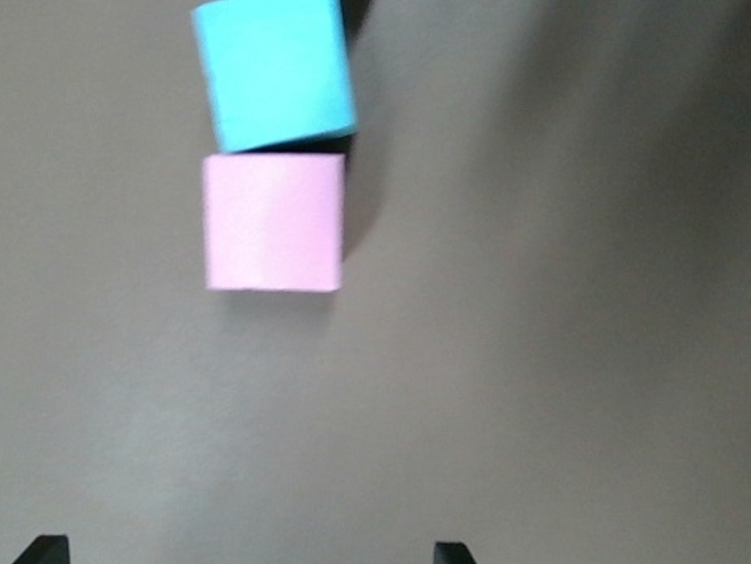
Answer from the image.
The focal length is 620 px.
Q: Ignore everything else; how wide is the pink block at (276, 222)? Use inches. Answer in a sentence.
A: Measured across, the pink block at (276, 222) comes to 2.4 in.
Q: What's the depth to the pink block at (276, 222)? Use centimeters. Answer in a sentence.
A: The estimated depth of the pink block at (276, 222) from the camera is 27.6 cm.
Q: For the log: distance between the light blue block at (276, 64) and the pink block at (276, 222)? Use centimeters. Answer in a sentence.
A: The estimated distance from the pink block at (276, 222) to the light blue block at (276, 64) is 6.6 cm.
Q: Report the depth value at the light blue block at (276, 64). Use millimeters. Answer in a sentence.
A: The camera is separated from the light blue block at (276, 64) by 262 mm.
